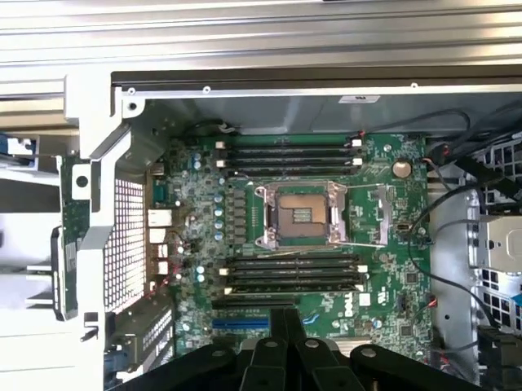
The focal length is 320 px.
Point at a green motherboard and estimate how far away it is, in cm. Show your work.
Location: (296, 220)
Edge pixels: (168, 247), (406, 247)
Span in pixels = 406 − 168 = 238 px
Physical span ≈ 26.4 cm
Depth = focal length × physical span / span in pixels = 320 × 26.4 / 238 = 35.5 cm
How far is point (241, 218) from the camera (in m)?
0.353
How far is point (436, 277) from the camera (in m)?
0.335
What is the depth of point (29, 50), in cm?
38.4
